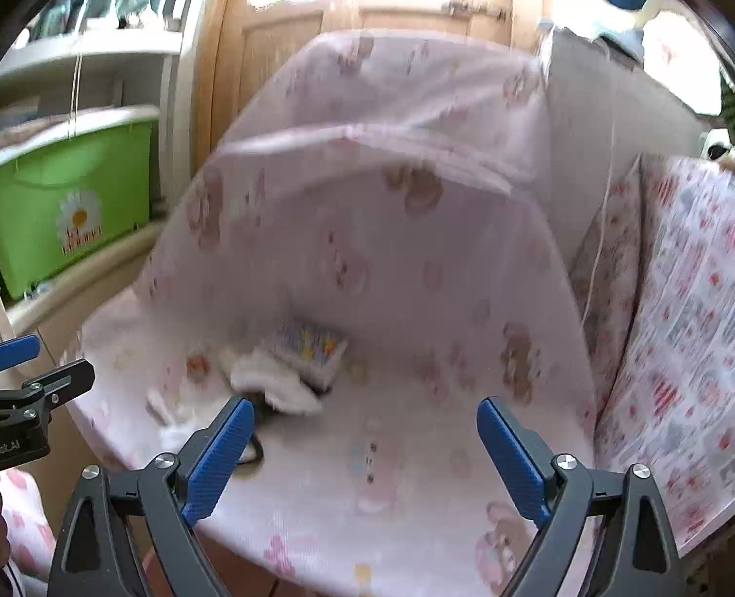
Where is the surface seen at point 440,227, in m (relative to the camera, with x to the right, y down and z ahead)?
(0.060, -0.058, 0.235)

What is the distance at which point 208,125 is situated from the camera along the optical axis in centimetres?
62.1

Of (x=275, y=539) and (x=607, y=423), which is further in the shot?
(x=607, y=423)

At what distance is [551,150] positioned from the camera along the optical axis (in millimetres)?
313

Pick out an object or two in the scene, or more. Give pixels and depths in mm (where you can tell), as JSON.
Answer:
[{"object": "daisy sticker", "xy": [68, 206]}, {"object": "colourful printed packet", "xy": [311, 348], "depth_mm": 271}, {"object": "pink bear-print cover", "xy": [390, 261], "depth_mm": 258}]

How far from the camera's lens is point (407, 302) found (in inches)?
10.77

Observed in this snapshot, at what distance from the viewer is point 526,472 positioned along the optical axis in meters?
0.064

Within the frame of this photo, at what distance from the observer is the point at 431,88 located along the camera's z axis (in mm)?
356

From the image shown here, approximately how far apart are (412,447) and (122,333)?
1.153ft

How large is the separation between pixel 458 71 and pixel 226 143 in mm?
368

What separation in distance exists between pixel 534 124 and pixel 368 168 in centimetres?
25.6

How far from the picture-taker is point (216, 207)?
0.309 meters

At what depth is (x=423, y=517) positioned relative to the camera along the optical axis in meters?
0.168

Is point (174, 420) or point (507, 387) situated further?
point (507, 387)

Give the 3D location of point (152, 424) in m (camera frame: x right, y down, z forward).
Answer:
(-0.190, 0.107, 0.194)

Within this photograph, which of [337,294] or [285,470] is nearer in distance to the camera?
[285,470]

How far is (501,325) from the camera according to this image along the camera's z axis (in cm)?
28.2

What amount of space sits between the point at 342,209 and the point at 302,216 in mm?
40
